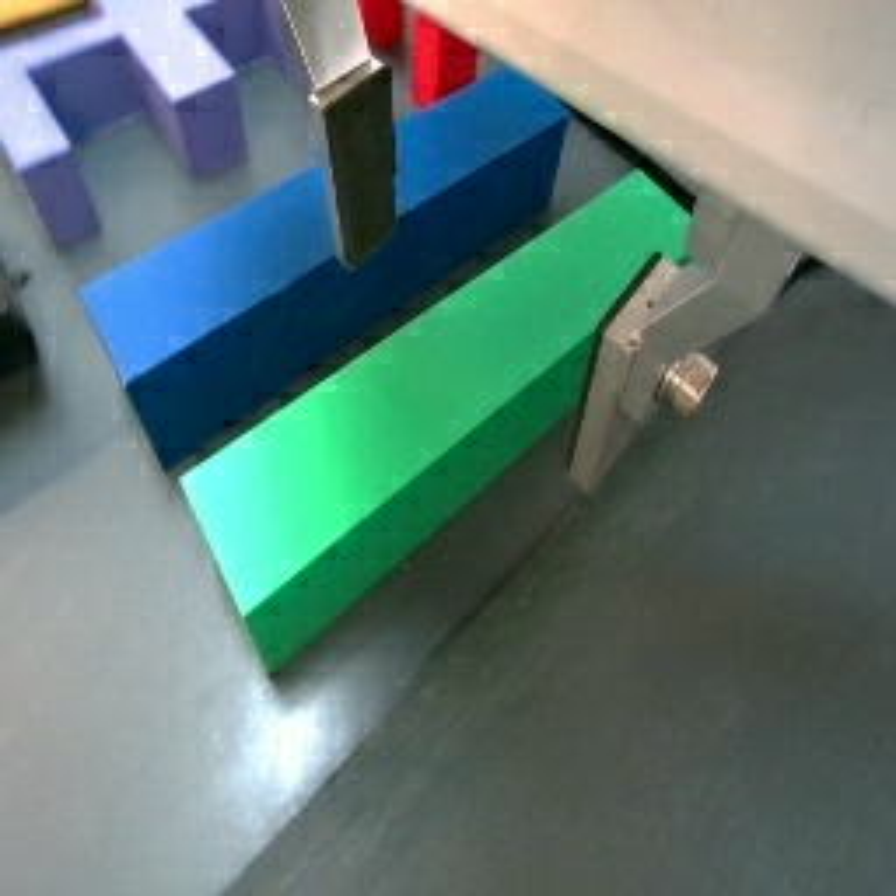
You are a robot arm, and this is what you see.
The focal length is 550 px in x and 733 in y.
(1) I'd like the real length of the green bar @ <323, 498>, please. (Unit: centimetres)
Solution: close to 19.7cm
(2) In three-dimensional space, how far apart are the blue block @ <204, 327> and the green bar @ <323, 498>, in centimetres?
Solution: Looks like 6.2cm.
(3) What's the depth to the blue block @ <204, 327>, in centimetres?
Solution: I'd say 17.3cm.
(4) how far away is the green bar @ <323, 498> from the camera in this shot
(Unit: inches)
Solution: About 6.0in from the camera.
